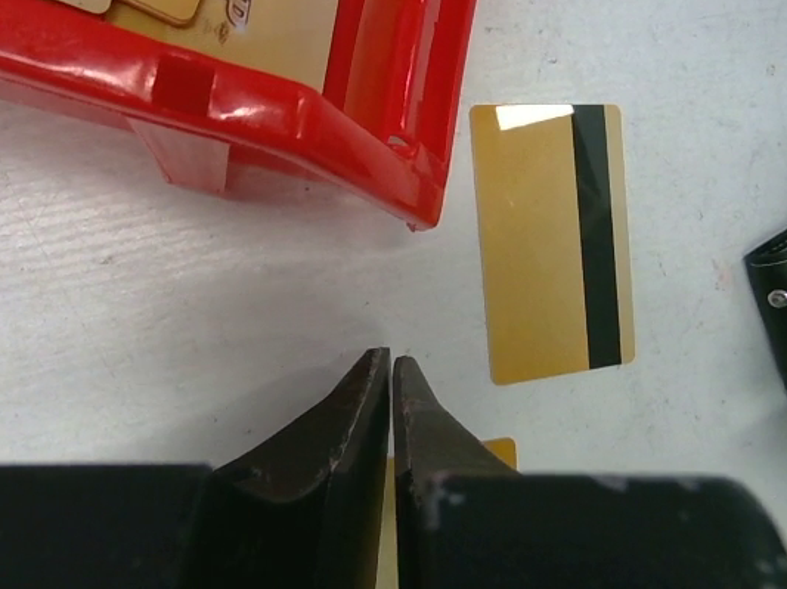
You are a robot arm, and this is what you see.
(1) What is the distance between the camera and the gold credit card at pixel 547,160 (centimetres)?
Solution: 18.1
